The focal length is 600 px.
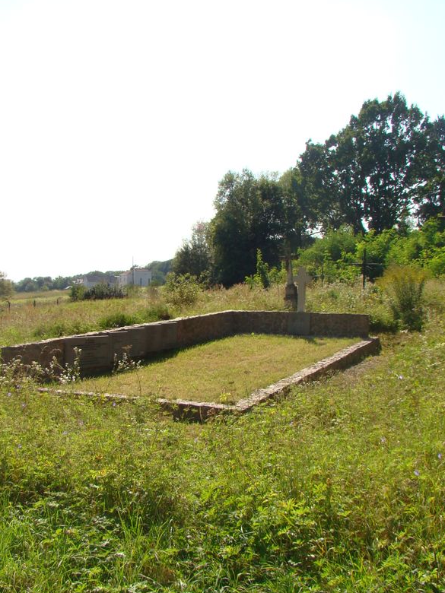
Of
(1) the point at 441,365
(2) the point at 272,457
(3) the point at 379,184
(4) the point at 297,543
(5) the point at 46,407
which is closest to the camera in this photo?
(4) the point at 297,543

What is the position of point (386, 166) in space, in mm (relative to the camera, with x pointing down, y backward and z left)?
(-9231, -43037, -11632)

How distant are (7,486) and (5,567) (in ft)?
3.23

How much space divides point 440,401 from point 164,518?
2645mm

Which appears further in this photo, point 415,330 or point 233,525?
point 415,330

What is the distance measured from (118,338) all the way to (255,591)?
7139 mm

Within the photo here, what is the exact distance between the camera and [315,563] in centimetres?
262

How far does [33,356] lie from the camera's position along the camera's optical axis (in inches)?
316

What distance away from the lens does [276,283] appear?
18802 millimetres

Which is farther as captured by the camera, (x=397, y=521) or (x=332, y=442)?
(x=332, y=442)

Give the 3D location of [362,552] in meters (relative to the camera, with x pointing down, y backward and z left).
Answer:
(1.17, -2.72, -0.64)

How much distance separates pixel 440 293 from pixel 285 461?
38.9 feet

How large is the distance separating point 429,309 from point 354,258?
1026 cm

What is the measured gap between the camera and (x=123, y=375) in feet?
27.8

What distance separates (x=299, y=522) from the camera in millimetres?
2844

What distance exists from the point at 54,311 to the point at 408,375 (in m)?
8.69

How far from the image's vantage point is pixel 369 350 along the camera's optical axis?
36.4ft

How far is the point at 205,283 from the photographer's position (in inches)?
748

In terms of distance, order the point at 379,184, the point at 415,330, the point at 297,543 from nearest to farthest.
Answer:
1. the point at 297,543
2. the point at 415,330
3. the point at 379,184

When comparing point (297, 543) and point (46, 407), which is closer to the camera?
point (297, 543)

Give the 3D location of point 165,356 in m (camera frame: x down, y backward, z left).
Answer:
(1.03, -10.15, 0.97)

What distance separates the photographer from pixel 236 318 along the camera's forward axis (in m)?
13.6

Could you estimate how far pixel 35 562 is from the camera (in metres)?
2.71
